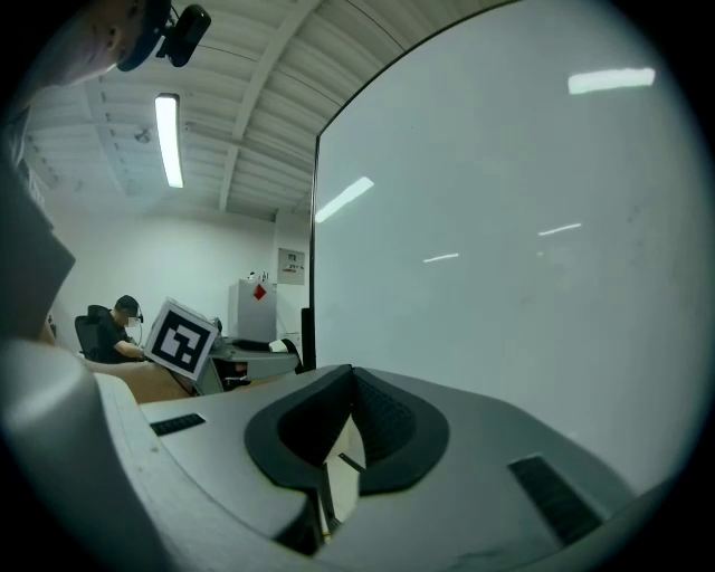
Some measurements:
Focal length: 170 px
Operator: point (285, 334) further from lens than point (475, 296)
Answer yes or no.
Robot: Yes.
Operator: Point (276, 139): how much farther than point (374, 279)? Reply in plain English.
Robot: The gap is 0.97 meters.
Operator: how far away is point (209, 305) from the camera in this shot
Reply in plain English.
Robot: 1.73 meters or so.
